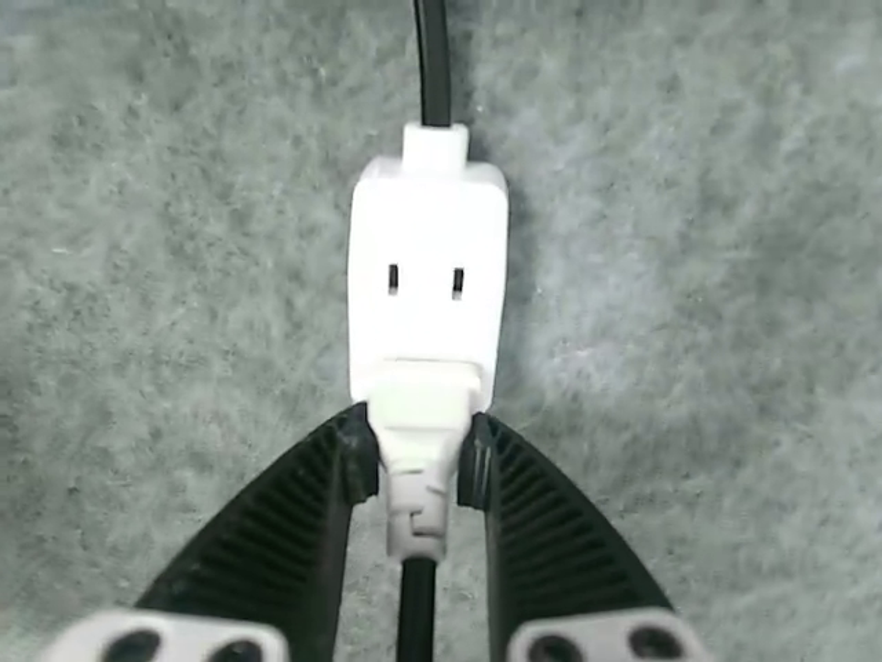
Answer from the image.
Input: Any idea how wide the white connector near (430,210) is, in m?
Output: 0.030 m
Input: Estimate how far from the lens the white connector near (430,210) is. Answer in m.
Output: 0.113 m
Input: Compute the real length of the white connector near (430,210). Answer in m.
Output: 0.078 m
